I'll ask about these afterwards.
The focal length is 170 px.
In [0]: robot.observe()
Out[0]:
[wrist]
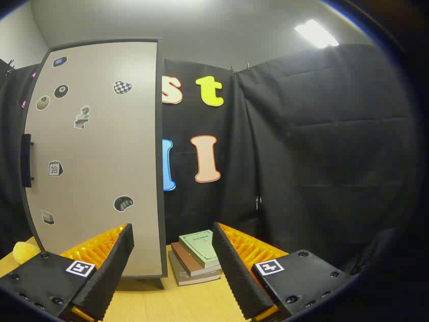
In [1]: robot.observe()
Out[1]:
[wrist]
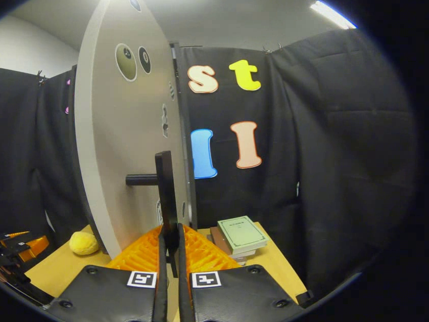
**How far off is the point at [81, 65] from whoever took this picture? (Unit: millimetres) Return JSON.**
{"value_mm": 60}

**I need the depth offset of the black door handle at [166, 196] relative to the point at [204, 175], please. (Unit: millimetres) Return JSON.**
{"value_mm": -824}

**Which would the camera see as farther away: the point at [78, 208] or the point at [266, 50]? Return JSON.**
{"value": "point at [266, 50]"}

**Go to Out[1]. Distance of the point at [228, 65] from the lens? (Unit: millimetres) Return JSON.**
{"value_mm": 933}

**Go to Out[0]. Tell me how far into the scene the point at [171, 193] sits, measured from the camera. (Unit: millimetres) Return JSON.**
{"value_mm": 1061}

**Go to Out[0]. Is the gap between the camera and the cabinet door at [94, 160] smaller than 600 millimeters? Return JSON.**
{"value": true}

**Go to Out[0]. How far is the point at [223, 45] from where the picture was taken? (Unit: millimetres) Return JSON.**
{"value_mm": 1132}

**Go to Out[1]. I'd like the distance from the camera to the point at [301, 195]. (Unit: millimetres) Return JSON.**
{"value_mm": 847}

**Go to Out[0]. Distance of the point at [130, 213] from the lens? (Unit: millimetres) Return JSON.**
{"value_mm": 331}

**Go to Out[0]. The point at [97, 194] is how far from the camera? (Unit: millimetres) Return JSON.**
{"value_mm": 294}

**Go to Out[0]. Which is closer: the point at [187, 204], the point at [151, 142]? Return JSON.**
{"value": "point at [151, 142]"}

